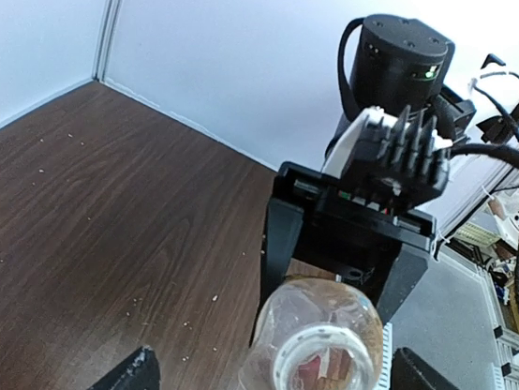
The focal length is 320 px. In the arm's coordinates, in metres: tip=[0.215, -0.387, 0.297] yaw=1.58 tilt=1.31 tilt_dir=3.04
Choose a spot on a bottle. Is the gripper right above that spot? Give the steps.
Bottle: at (312, 366)
Going straight down, the gripper lands at: (272, 369)
Error right in the image ≈ 0.013 m
Error up in the image ≈ 0.002 m
Image right, in the arm's axes = (cos(yaw), sin(yaw)) = (cos(1.58), sin(1.58)) = (-0.009, 1.000)
Image up, in the arm's axes = (-sin(yaw), cos(yaw)) = (-1.000, -0.009)
Move = error right × image right + error up × image up = 0.013 × (-0.009, 1.000) + 0.002 × (-1.000, -0.009) = (-0.002, 0.013) m
Goal = tip + move = (0.215, -0.387) + (-0.002, 0.013) = (0.213, -0.374) m
Length of the move = √((-0.002)² + 0.013²) = 0.013 m
Lined up (within 0.02 m)? 0.013 < 0.02, so yes
